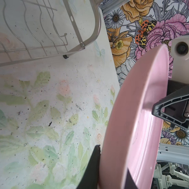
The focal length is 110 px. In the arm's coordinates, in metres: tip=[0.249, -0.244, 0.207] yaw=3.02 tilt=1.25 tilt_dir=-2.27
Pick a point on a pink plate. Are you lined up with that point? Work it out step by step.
Pink plate: at (136, 114)
Spot straight below the gripper: (8, 150)
Gap right in the picture ~ -0.030 m (as if seen from straight overhead; perspective puts the point's pixel right of the landing spot)
Gap up in the picture ~ 0.020 m
Picture right, in the arm's axes = (cos(yaw), sin(yaw)) = (cos(3.02), sin(3.02)) = (-0.993, 0.121)
Picture up, in the arm's axes = (-sin(yaw), cos(yaw)) = (-0.121, -0.993)
Move = gap right * picture right + gap up * picture up = -0.030 * (-0.993, 0.121) + 0.020 * (-0.121, -0.993) = (0.027, -0.023) m
New position = tip + move = (0.249, -0.244) + (0.027, -0.023) = (0.276, -0.267) m
Distance to move = sqrt(0.027**2 + (-0.023)**2) = 0.035 m
Lined up (within 0.02 m)? 0.035 >= 0.02, so no
